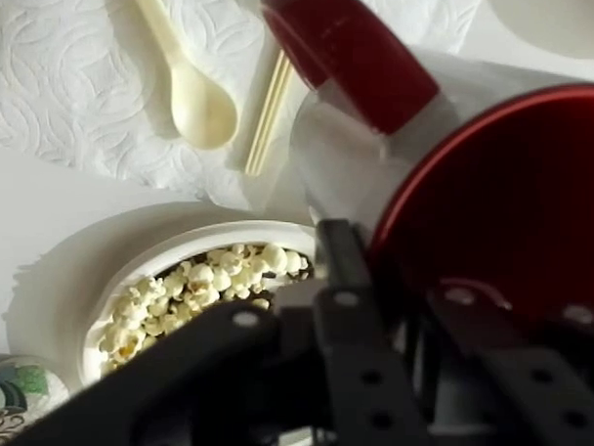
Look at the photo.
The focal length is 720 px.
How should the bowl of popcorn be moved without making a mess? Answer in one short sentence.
Keep it level and move it slowly so the popcorn doesn't spill out.
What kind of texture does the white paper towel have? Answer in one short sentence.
It has an embossed pattern of raised swirls and curves.
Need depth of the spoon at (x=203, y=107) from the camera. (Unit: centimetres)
39.3 centimetres.
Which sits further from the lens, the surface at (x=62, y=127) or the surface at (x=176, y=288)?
The surface at (x=176, y=288).
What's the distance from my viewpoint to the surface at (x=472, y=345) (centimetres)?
11.2 centimetres.
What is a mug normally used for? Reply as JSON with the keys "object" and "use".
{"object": "mug", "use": "drinking beverages such as coffee or tea"}
